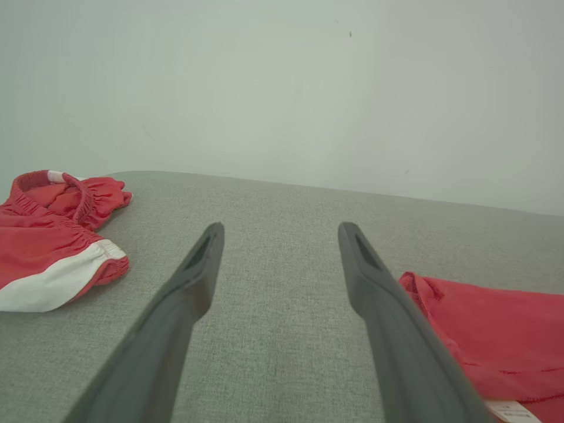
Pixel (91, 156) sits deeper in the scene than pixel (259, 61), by 9.4 cm.
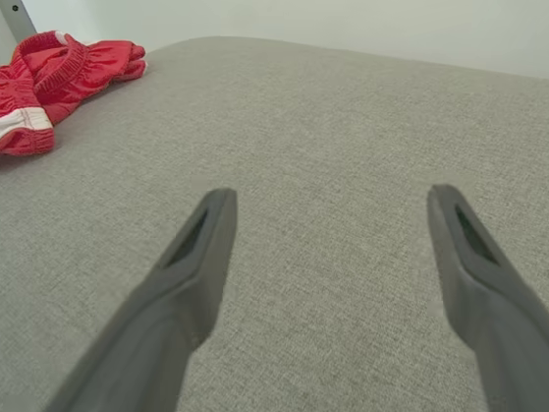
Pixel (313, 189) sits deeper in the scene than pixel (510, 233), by 6.2 cm.
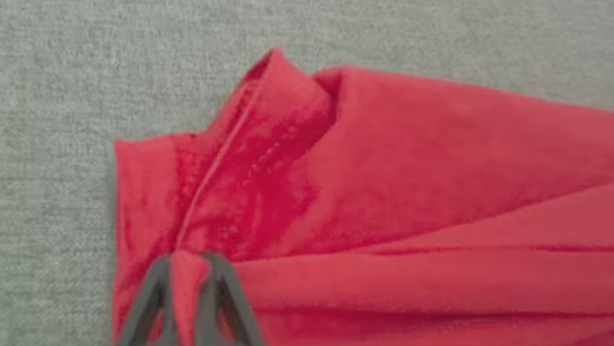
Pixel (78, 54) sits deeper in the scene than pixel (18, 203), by 2.8 cm.
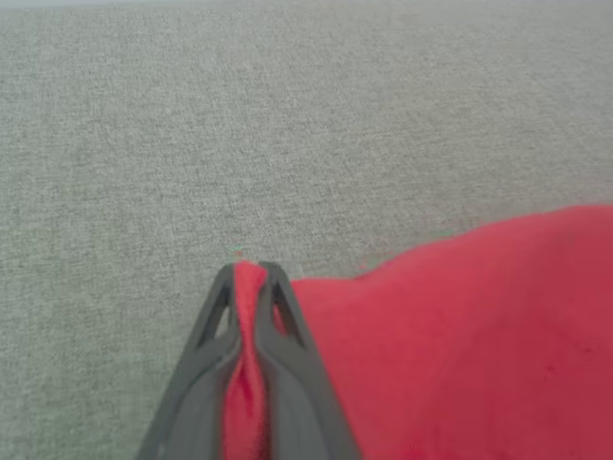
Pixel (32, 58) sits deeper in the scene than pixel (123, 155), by 2.6 cm.
